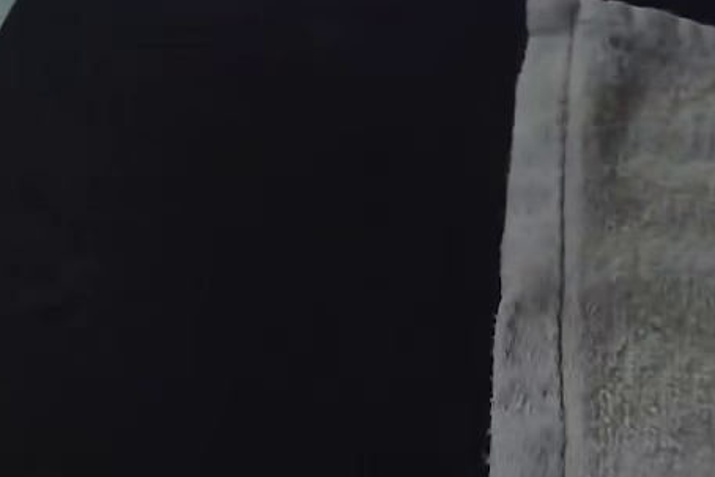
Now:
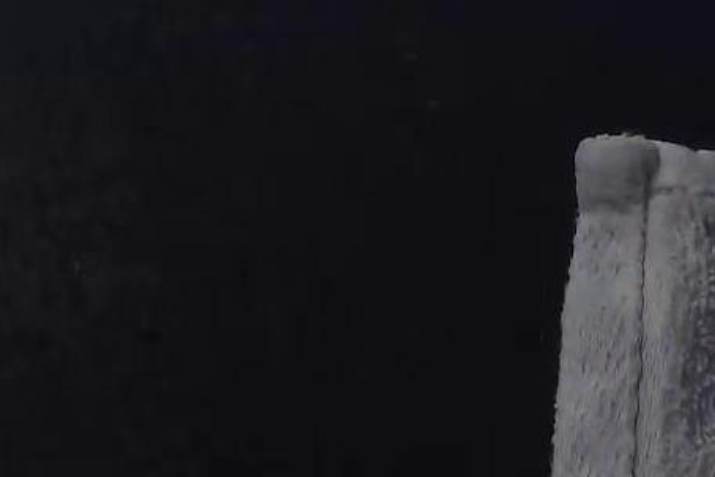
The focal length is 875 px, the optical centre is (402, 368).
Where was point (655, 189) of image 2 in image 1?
[578, 21]
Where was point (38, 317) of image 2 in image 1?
[157, 91]
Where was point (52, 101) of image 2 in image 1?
out of view
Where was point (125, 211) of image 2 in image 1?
[222, 31]
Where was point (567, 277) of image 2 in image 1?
[517, 67]
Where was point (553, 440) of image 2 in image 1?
[507, 153]
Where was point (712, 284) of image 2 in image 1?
[615, 74]
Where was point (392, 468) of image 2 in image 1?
[401, 166]
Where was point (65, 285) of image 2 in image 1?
[178, 73]
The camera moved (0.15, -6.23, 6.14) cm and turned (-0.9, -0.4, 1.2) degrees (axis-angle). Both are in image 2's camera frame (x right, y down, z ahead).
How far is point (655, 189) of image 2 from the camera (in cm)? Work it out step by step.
Same point in image 1: (578, 21)
Lens distortion: too large to triangulate
Depth ≈ 13.9 cm
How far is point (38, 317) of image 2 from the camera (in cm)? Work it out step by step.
Same point in image 1: (157, 91)
Lens distortion: too large to triangulate
Depth ≈ 13.8 cm
